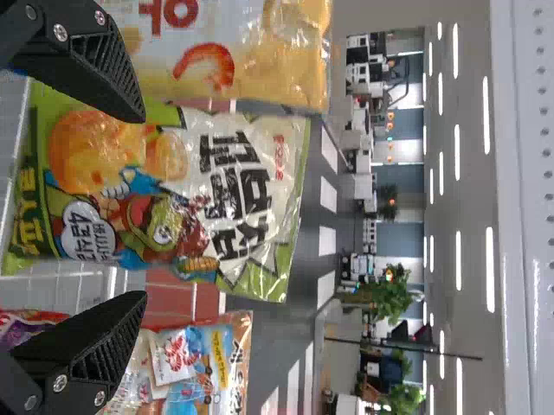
**So which is further, the green-and-white bag at (173,181) or point (100,270)?**
The farther one is point (100,270).

**Which one's further back, point (51,188) or point (296,131)?**
The more distant is point (296,131).

**How far into the scene is point (233,145), counting from the camera?**
Approximately 0.28 m.

**Would you say point (305,61) or point (539,308) is farther from the camera?**
The farther one is point (305,61).

